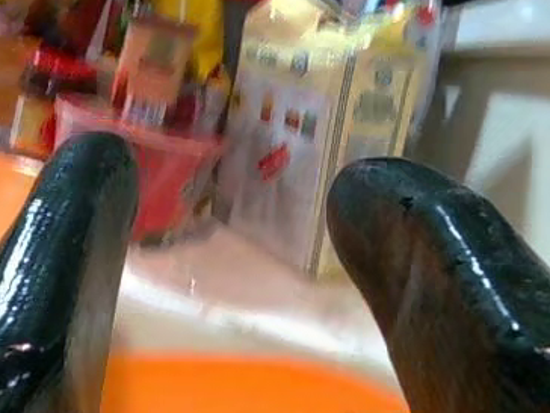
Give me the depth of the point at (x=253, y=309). 395 millimeters.
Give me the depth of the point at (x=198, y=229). 525 millimeters.
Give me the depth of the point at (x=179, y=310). 357 millimeters.
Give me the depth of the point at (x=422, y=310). 80 millimeters.
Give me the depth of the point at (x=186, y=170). 423 millimeters.
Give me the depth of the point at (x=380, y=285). 94 millimeters.
